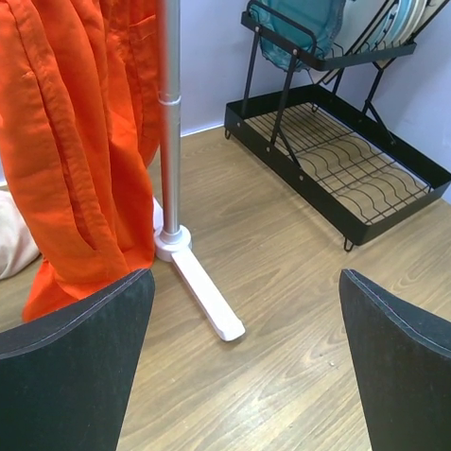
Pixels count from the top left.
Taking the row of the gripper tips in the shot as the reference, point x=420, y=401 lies below it.
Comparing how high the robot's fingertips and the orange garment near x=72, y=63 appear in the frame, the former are lower.
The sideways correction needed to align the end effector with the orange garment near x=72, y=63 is 10.8 cm left.
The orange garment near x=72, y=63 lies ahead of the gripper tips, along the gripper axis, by 13.9 cm.
